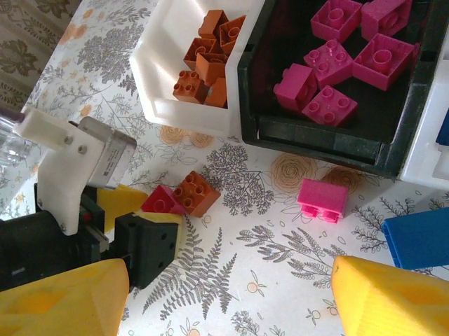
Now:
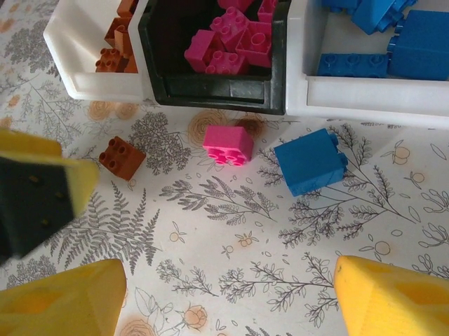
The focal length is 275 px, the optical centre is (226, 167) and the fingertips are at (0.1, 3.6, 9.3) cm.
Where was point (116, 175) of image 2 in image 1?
[191, 213]
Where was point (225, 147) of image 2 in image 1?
[324, 208]
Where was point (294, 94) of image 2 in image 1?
[418, 162]
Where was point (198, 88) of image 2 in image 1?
[295, 135]
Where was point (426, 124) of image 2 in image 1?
out of view
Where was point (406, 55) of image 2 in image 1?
out of view
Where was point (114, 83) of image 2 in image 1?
[198, 115]
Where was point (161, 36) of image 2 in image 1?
[258, 75]
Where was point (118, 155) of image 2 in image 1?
[195, 194]
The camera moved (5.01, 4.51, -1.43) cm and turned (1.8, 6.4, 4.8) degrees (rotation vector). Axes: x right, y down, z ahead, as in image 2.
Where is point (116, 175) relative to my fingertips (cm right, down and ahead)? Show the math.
In image 1: (191, 213)
Lens distortion: small
Without the rotation = (191, 213) rotated by (-1.8, -6.4, -4.8) degrees = (163, 227)
Disparity in y = 227 - 175 = 52 px
Pixels from centre = 227 - 167 = 60 px
Depth = (focal length * move down - pixels from centre * move ahead) / disparity = (275 * 4.51 - 60 * (-1.43)) / 52 = (1240.25 - (-85.8)) / 52 = 1326.05 / 52 = 25.5 cm
Right of the camera = (x - centre x) * depth / focal length = (116 - 226) * 25.5 / 275 = -10.2 cm
Down from the camera = (y - centre y) * depth / focal length = (175 - 167) * 25.5 / 275 = 0.7 cm
Offset = (right, down, depth) - fingertips = (-10.2, 0.7, 25.5) - (0.1, 3.6, 9.3) = (-10.3, -2.9, 16.2) cm
Between the fingers? no
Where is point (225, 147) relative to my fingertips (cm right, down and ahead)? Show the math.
In image 1: (324, 208)
Lens distortion: small
Without the rotation = (324, 208) rotated by (-1.8, -6.4, -4.8) degrees = (294, 208)
Disparity in x = 294 - 225 = 69 px
Pixels from centre = 294 - 226 = 68 px
Depth = (focal length * move right - pixels from centre * move ahead) / disparity = (275 * 5.01 - 68 * (-1.43)) / 69 = (1377.75 - (-97.24)) / 69 = 1474.99 / 69 = 21.4 cm
Right of the camera = (x - centre x) * depth / focal length = (225 - 226) * 21.4 / 275 = -0.1 cm
Down from the camera = (y - centre y) * depth / focal length = (147 - 167) * 21.4 / 275 = -1.6 cm
Offset = (right, down, depth) - fingertips = (-0.1, -1.6, 21.4) - (0.1, 3.6, 9.3) = (-0.2, -5.2, 12.1) cm
Between the fingers? no
